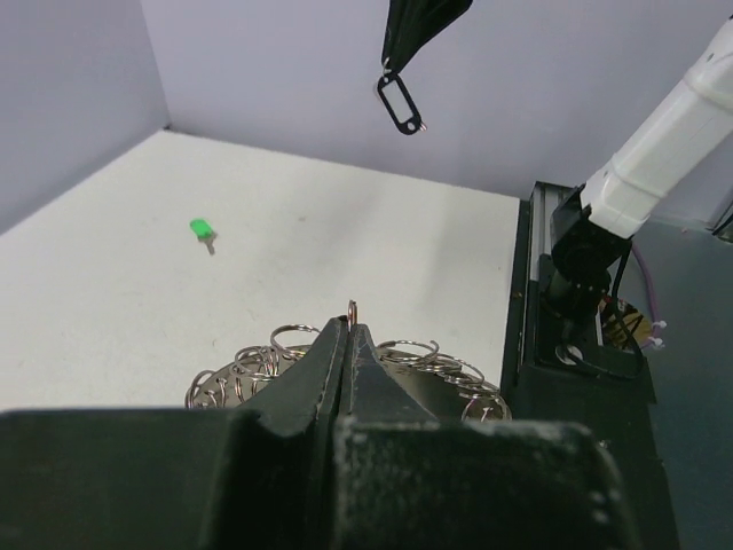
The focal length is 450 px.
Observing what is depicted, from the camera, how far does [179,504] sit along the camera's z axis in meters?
0.030

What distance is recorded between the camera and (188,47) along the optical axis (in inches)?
31.90

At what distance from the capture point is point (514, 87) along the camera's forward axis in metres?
0.696

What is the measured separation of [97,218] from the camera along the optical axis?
0.666m

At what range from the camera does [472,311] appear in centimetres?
55.8

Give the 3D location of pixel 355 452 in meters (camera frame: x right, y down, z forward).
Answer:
(-0.001, 0.012, 0.032)

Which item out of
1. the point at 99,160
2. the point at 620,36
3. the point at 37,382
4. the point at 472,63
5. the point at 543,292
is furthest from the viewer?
the point at 99,160

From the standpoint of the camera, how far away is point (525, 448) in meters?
0.032

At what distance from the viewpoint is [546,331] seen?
20.78 inches

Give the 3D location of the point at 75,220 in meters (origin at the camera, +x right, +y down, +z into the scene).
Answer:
(-0.429, -0.088, 0.661)

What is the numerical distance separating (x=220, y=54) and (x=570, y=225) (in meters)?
0.677

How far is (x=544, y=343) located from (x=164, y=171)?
66.2 cm

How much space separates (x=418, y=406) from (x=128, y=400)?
0.453 m

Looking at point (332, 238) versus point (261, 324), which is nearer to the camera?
point (261, 324)

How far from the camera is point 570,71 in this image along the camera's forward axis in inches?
25.93

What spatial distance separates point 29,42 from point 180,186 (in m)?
0.265

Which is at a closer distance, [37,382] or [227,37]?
[37,382]
